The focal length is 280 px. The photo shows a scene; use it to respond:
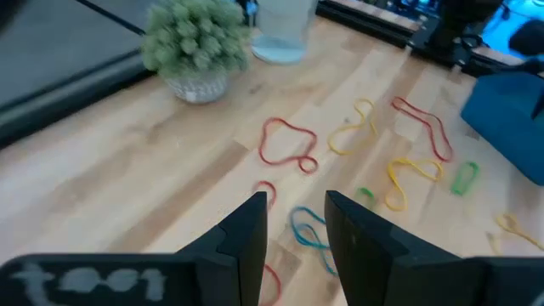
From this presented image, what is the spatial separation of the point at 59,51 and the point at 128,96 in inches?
78.11

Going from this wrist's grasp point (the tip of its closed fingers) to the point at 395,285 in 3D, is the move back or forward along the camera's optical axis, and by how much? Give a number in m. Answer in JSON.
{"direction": "back", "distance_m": 0.052}

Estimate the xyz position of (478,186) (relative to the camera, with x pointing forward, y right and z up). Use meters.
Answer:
(0.376, 0.283, -0.042)

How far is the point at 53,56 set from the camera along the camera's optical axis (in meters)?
1.798

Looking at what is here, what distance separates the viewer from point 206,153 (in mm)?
359

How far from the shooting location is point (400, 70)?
560 millimetres

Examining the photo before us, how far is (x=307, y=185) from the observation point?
34.3cm

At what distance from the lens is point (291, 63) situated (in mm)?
525

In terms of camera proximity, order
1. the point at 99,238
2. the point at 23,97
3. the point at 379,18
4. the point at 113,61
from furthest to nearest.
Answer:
1. the point at 113,61
2. the point at 23,97
3. the point at 379,18
4. the point at 99,238

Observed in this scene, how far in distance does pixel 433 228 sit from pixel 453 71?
41.5 cm

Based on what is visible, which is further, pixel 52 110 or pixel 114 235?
pixel 52 110

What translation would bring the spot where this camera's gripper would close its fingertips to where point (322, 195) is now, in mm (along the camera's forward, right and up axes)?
(227, 49, -30)

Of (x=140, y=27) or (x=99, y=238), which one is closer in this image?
(x=99, y=238)

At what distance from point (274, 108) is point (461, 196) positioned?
28.7cm

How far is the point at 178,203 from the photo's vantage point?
0.307 metres

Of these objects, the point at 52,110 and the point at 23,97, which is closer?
the point at 52,110

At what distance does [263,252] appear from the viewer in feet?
0.303

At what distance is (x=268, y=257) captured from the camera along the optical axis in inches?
11.02

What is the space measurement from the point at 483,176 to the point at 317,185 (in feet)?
0.816

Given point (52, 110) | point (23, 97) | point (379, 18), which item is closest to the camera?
point (52, 110)

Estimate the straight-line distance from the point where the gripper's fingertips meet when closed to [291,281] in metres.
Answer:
0.188

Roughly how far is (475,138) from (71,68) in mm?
2144

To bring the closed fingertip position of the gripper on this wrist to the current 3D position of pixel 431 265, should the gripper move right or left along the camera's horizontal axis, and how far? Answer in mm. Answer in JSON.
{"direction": "right", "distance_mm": 17}

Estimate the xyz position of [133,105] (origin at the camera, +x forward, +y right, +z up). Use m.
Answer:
(0.401, -0.205, 0.073)

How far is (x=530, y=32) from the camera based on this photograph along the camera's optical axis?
0.346 metres

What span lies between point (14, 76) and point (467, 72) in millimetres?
2237

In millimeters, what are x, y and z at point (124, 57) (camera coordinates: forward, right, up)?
(1888, -1031, 680)
